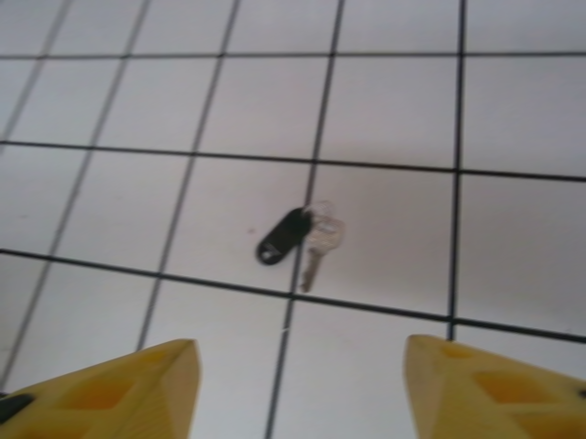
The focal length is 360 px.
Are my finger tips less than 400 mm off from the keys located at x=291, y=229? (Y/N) Y.
